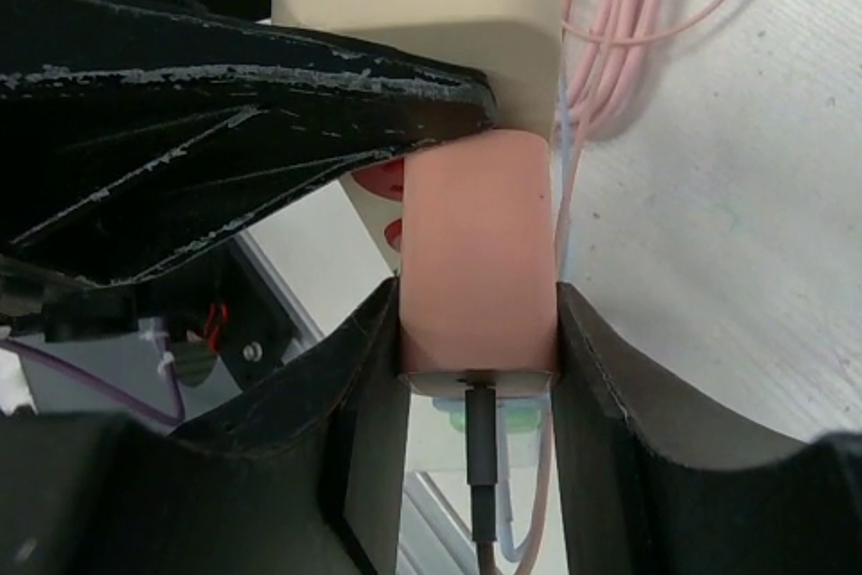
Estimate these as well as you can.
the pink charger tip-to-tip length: 4.1 centimeters.
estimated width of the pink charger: 2.5 centimeters.
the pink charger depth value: 11.6 centimeters.
